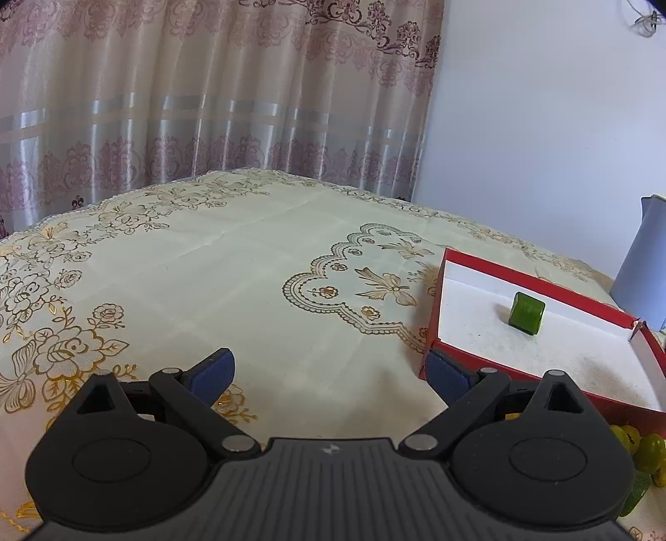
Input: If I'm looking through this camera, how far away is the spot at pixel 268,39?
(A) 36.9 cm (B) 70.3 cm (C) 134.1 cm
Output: B
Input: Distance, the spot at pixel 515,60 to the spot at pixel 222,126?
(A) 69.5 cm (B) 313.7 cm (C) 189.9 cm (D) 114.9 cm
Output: D
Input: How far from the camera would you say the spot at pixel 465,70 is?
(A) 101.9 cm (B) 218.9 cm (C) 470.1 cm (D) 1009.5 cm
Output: A
